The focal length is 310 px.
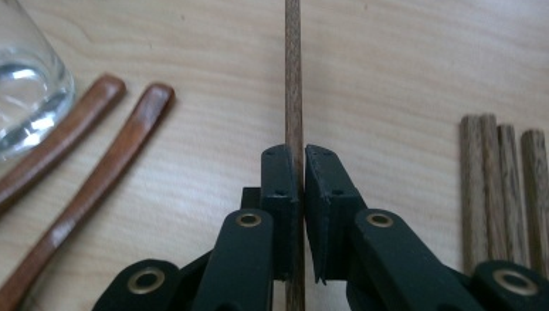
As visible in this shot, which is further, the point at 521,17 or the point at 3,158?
the point at 521,17

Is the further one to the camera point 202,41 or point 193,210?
point 202,41

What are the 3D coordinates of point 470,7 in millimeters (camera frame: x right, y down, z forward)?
(119, -90, 186)

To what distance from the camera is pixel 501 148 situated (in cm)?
13.5

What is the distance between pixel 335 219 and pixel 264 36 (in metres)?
0.13

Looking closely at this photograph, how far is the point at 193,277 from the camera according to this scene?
64 mm

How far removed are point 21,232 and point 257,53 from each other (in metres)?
0.14

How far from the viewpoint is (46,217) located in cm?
12.7

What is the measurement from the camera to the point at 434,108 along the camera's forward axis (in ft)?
0.50

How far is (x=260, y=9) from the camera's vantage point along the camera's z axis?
0.19m

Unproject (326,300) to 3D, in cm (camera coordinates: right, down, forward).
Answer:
(1.8, 5.0, 10.6)

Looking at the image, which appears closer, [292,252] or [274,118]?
[292,252]

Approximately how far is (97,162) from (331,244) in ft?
0.38

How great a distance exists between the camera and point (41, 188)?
0.13 metres

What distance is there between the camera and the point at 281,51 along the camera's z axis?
171mm

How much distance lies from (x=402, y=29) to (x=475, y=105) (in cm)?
6.1

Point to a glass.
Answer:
[9,87]

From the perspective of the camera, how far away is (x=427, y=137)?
0.14 m
